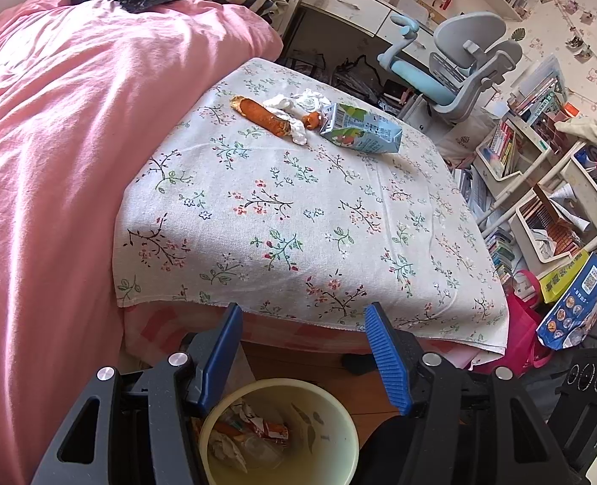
Who is nearer to the camera, the spot at pixel (x=354, y=266) or the orange wrapper at (x=264, y=117)? Reply in plain English. In the depth comparison of the spot at pixel (x=354, y=266) and the orange wrapper at (x=264, y=117), the closer one is the spot at pixel (x=354, y=266).
Who is nearer to the camera, the pale blue drink carton at (x=361, y=129) or the floral cloth at (x=304, y=220)? Reply in plain English. In the depth comparison of the pale blue drink carton at (x=361, y=129) and the floral cloth at (x=304, y=220), the closer one is the floral cloth.
Who is nearer to the camera, the spot at pixel (x=163, y=180) or the spot at pixel (x=202, y=41)? Reply in plain English. In the depth comparison of the spot at pixel (x=163, y=180) and the spot at pixel (x=202, y=41), the closer one is the spot at pixel (x=163, y=180).
Who is nearer to the camera, the spot at pixel (x=318, y=301) or the spot at pixel (x=295, y=135)? Reply in plain English. In the depth comparison of the spot at pixel (x=318, y=301) and the spot at pixel (x=295, y=135), the closer one is the spot at pixel (x=318, y=301).
Who is nearer to the camera, the spot at pixel (x=421, y=162) or the spot at pixel (x=455, y=154)? Reply in plain English. In the depth comparison of the spot at pixel (x=421, y=162) and the spot at pixel (x=455, y=154), the closer one is the spot at pixel (x=421, y=162).
What distance is there between the floral cloth at (x=304, y=220) and the spot at pixel (x=202, y=41)? Reply in plain English. The segment joining the floral cloth at (x=304, y=220) and the spot at pixel (x=202, y=41) has a length of 14.8 inches.
